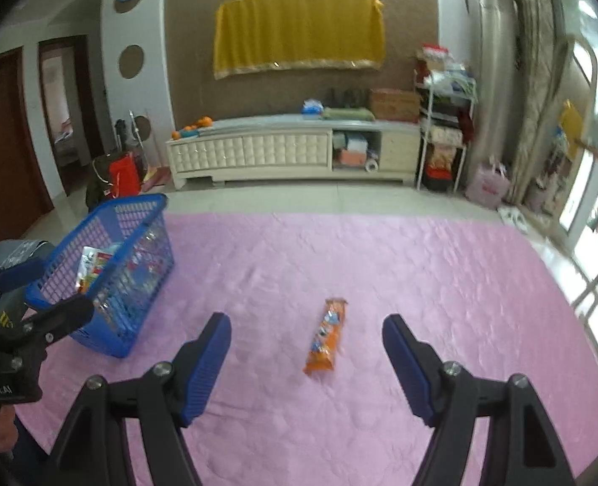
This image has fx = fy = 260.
Question: Depth estimate for the spot at pixel (171, 292), please. In inches, please.
Answer: 14.0

Question: Distance from camera to the spot at pixel (99, 190): does it exceed 100 inches? Reply YES or NO.
Answer: NO

Question: From the camera, how far is the spot at pixel (133, 111) in inches?
Answer: 61.5

Question: Taking depth into account, what's the distance between the spot at pixel (383, 465) and the spot at pixel (171, 292) in inches?
Answer: 14.2

Question: Distance from the spot at pixel (186, 391) to the spot at pixel (493, 118) in inches?
Answer: 73.7

Question: farther from camera: the spot at pixel (493, 118) or the spot at pixel (383, 465)?
Answer: spot at pixel (493, 118)

